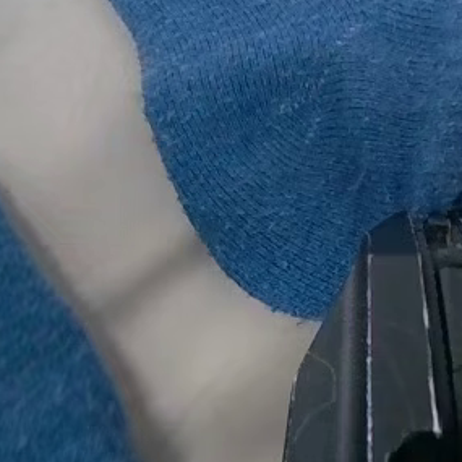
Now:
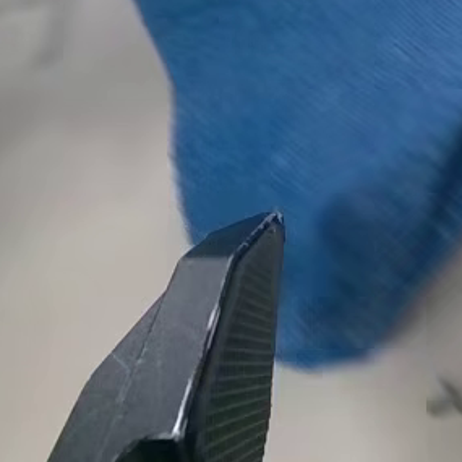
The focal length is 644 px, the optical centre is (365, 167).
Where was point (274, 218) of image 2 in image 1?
on the gripper
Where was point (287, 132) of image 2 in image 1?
moved
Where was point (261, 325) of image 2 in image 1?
on the gripper
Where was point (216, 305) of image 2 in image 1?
on the gripper
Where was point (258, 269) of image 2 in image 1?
on the gripper
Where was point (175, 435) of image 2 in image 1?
on the gripper
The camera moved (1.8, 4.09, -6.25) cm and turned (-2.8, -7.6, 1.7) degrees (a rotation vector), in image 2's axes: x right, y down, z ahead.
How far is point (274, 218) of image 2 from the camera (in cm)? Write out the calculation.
Same point in image 1: it moves with the camera, so can't triangulate
Depth ≈ 9.4 cm
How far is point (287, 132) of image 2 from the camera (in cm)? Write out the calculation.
Same point in image 1: it moved, so can't triangulate
Depth ≈ 14.1 cm
